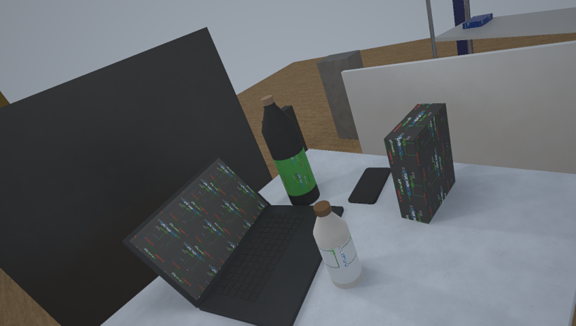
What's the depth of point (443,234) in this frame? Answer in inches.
25.1
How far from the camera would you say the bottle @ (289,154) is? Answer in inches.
31.7
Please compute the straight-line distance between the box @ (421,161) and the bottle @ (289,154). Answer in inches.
12.6
